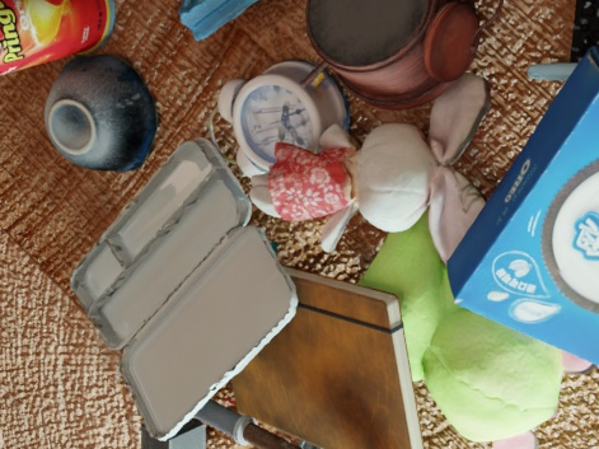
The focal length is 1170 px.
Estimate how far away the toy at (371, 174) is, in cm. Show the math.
Edges: (252, 197), (488, 106)
Actual span: about 19.2 cm
Span in pixels = sqrt((488 - 252)^2 + (197 - 106)^2) = 253 px
Depth = focal length * actual span / span in pixels = 1170 * 19.2 / 253 = 88.8 cm
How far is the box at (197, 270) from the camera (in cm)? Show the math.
Edges: (204, 139), (157, 438)
Actual span: about 25.7 cm
Span in pixels = sqrt((204 - 157)^2 + (438 - 139)^2) = 303 px
Depth = focal length * actual span / span in pixels = 1170 * 25.7 / 303 = 99.2 cm
